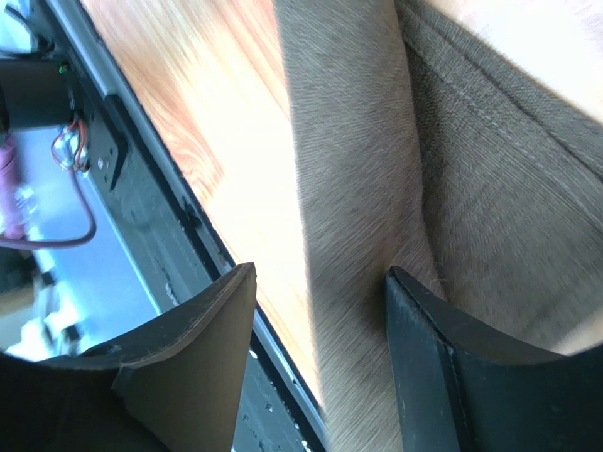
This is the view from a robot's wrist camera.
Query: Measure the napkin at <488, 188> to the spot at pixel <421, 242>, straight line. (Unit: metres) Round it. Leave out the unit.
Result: 0.03
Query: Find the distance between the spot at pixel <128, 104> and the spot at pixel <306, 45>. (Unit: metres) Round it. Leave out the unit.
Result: 0.27
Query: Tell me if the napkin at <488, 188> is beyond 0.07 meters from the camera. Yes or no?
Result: Yes
